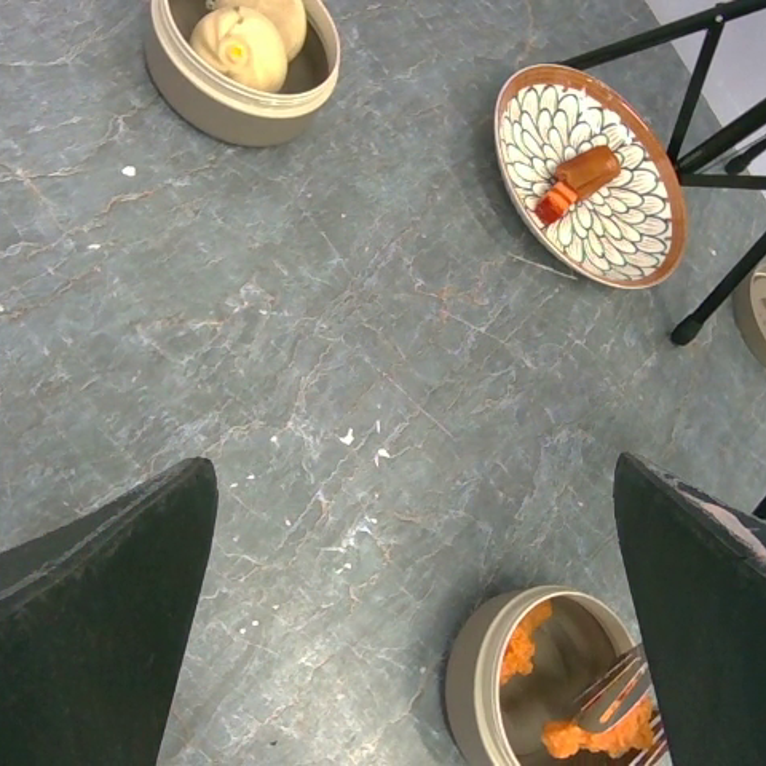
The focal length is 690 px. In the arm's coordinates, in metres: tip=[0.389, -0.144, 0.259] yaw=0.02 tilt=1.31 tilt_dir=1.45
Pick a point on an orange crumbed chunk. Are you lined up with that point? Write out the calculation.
Orange crumbed chunk: pixel (521, 650)
Going straight down, the gripper lands at: (199, 587)
Gap right in the image ≈ 0.176 m
Gap up in the image ≈ -0.031 m
Image right, in the arm's axes = (cos(yaw), sin(yaw)) = (cos(0.02), sin(0.02)) = (1.000, 0.020)
Image up, in the arm's axes = (-sin(yaw), cos(yaw)) = (-0.020, 1.000)
Move = gap right · image right + gap up · image up = 0.176 · (1.000, 0.020) + (-0.031) · (-0.020, 1.000) = (0.177, -0.027) m
Target = tip + move = (0.389, -0.144) + (0.177, -0.027) = (0.566, -0.171) m
Distance to move = √(0.177² + (-0.027)²) = 0.179 m
Lined up (within 0.02 m)? 0.179 ≥ 0.02, so no
